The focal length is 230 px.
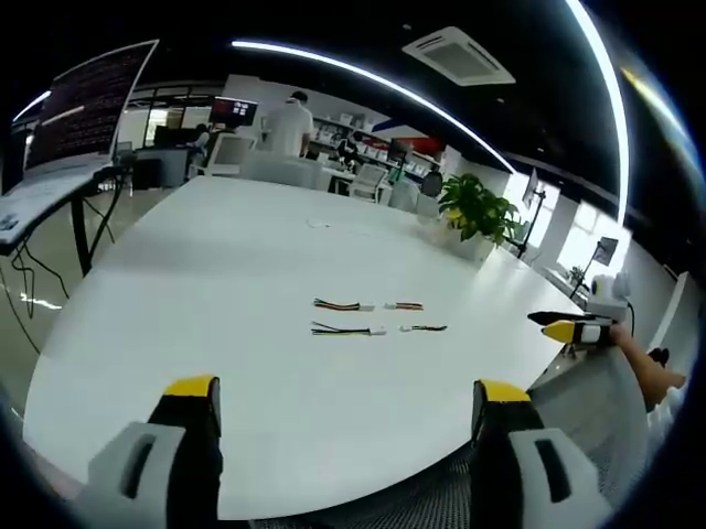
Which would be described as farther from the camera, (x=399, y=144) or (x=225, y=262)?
(x=399, y=144)

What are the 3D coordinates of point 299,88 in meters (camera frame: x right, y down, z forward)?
(-1.182, -4.316, 4.055)

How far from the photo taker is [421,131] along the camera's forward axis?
5548mm

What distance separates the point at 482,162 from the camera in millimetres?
5777

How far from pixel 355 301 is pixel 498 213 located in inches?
27.05

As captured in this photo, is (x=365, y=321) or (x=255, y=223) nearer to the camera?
(x=365, y=321)

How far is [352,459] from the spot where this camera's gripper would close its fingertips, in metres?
0.10

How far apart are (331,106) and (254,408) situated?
5960 millimetres

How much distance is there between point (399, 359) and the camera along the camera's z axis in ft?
0.90

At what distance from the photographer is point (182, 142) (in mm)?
3013

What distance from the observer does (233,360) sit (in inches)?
7.85

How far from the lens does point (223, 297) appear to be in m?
0.27

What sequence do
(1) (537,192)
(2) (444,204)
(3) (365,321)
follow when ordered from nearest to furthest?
(3) (365,321), (2) (444,204), (1) (537,192)

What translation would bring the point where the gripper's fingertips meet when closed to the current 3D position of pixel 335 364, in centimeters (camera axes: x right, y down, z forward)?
(-1.3, 4.8, 11.7)

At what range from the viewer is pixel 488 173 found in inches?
219.47

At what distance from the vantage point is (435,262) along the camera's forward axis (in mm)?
659

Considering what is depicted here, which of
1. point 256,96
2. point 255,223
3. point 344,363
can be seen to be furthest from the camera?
point 256,96

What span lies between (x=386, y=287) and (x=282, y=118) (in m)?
2.44

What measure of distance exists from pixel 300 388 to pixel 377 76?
15.114ft

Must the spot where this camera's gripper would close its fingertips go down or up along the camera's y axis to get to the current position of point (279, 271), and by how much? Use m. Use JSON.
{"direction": "up", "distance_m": 0.054}

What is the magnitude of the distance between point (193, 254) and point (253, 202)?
0.39m

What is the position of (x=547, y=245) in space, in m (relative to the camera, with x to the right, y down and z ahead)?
(4.610, -0.677, 3.957)

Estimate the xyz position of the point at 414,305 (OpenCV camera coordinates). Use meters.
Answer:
(0.114, 0.057, 0.404)

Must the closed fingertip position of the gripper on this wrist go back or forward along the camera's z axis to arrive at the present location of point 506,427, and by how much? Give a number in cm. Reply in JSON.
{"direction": "back", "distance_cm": 6.8}

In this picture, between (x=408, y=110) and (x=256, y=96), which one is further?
(x=408, y=110)

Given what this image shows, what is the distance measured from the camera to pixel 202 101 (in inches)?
130.23

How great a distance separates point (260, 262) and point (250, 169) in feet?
3.03
